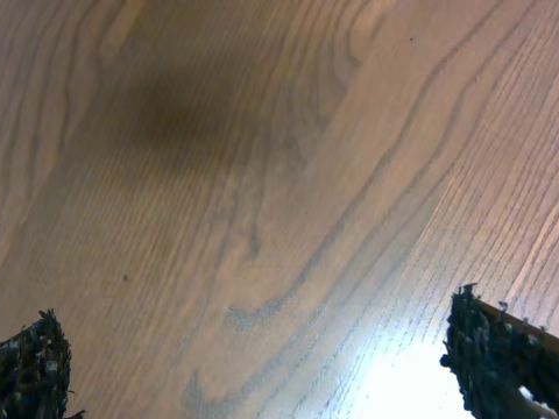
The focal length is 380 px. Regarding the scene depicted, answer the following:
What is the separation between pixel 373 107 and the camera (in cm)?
28.9

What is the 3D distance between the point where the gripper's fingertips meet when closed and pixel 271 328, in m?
0.193

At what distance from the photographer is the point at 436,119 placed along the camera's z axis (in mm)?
288

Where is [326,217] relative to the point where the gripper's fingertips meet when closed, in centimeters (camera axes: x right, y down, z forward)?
(4.3, -2.9, 19.0)

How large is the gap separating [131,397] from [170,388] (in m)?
0.032

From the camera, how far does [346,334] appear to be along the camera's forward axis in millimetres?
279

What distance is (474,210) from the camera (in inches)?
11.13

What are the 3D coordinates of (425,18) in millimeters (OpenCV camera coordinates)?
(110, -145, 293)

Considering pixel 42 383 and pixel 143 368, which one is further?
pixel 143 368

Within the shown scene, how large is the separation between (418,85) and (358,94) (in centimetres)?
4.5

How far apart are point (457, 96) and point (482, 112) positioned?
0.071 feet

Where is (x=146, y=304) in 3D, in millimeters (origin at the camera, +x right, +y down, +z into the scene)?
(-103, 73, 283)

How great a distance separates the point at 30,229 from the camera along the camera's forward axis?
28.9 cm

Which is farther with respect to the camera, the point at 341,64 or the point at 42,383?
the point at 341,64

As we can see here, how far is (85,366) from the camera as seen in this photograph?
28.1 centimetres

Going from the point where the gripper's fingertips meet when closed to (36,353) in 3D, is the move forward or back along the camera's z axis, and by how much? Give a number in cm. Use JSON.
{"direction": "back", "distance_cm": 1.8}

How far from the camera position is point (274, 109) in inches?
11.44

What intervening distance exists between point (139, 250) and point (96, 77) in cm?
14.7

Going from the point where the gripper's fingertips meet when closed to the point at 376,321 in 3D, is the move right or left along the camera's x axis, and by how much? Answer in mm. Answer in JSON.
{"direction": "right", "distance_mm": 78}

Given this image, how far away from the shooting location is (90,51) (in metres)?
0.297

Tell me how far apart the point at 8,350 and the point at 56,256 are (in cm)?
24.8

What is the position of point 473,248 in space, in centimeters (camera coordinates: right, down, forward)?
(13.8, 2.8, 28.1)

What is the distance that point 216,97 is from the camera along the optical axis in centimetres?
29.2

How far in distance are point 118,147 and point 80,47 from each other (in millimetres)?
92

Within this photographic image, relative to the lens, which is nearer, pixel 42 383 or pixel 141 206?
pixel 42 383
